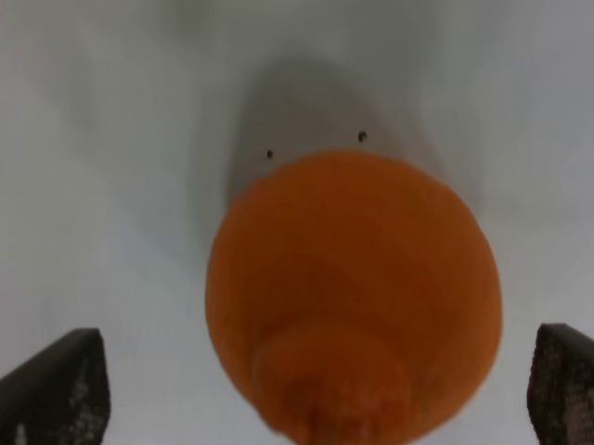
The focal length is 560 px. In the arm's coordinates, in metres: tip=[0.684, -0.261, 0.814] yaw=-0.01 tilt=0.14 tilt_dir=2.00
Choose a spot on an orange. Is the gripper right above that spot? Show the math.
Orange: pixel (352, 296)
Spot straight below the gripper: (316, 369)
Error right in the picture ≈ 0.008 m
Error up in the picture ≈ 0.011 m
Picture right, in the arm's axes = (cos(yaw), sin(yaw)) = (cos(-0.01), sin(-0.01)) = (1.000, -0.010)
Picture up, in the arm's axes = (-sin(yaw), cos(yaw)) = (0.010, 1.000)
Move = error right * picture right + error up * picture up = 0.008 * (1.000, -0.010) + 0.011 * (0.010, 1.000) = (0.008, 0.011) m
Goal = tip + move = (0.684, -0.261) + (0.008, 0.011) = (0.692, -0.250) m
Length of the move = sqrt(0.008^2 + 0.011^2) = 0.014 m
Lined up (within 0.02 m)? 0.014 < 0.02, so yes
